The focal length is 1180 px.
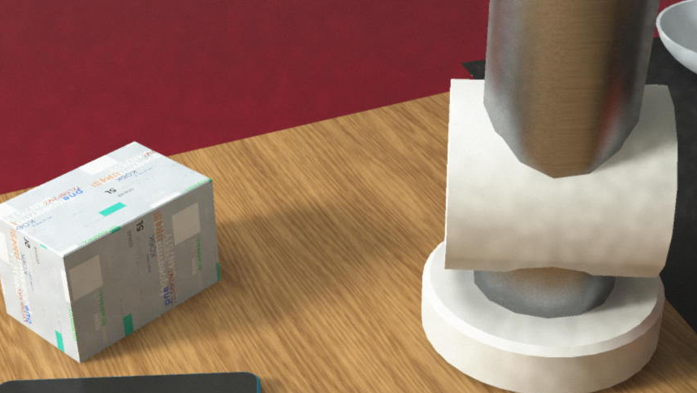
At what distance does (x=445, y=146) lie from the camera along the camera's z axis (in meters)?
0.897

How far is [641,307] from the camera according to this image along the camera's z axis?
66.4 cm

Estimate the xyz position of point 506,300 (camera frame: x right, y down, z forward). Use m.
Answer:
(0.089, 0.058, 0.661)

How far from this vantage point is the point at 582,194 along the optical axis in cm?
60.3

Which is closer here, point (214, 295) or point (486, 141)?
point (486, 141)

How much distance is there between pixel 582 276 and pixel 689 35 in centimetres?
46.7

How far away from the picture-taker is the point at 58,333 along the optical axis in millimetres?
683

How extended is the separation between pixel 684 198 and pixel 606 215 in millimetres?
246

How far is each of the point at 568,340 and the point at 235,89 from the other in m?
2.386

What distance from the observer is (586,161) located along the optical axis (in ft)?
1.958

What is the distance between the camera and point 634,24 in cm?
55.1

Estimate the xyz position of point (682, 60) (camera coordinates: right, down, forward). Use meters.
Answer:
(0.275, -0.111, 0.970)

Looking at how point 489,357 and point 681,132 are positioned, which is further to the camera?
point 681,132

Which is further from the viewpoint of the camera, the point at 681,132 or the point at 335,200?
the point at 681,132

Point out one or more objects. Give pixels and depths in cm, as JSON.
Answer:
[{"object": "box", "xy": [106, 248], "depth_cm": 66.3}]

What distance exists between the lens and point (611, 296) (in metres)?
0.673

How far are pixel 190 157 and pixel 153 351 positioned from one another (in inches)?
9.09

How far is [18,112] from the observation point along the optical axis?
2.864 metres
